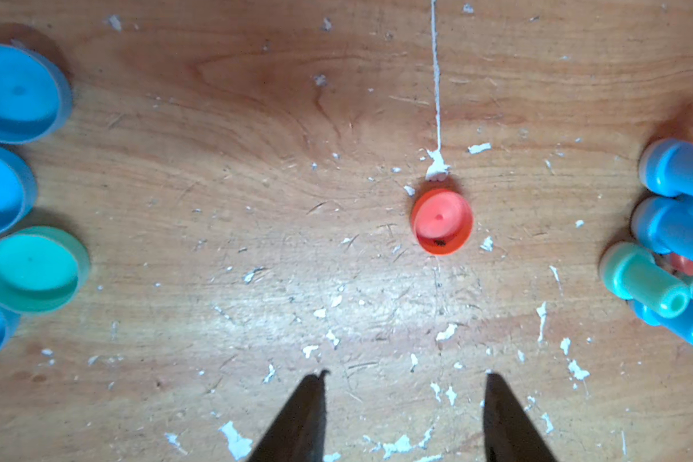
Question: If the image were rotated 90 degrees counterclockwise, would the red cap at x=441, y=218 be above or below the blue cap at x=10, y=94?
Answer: Above

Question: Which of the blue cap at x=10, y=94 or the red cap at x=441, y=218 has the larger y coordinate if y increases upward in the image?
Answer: The blue cap

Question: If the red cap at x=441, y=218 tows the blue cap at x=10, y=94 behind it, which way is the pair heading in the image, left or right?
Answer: Right

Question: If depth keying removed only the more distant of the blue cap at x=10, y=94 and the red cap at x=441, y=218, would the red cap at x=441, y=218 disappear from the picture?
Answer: Yes

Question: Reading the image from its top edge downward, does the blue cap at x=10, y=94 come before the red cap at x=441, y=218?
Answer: Yes

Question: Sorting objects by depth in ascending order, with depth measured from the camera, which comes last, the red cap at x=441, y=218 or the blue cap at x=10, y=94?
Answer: The red cap

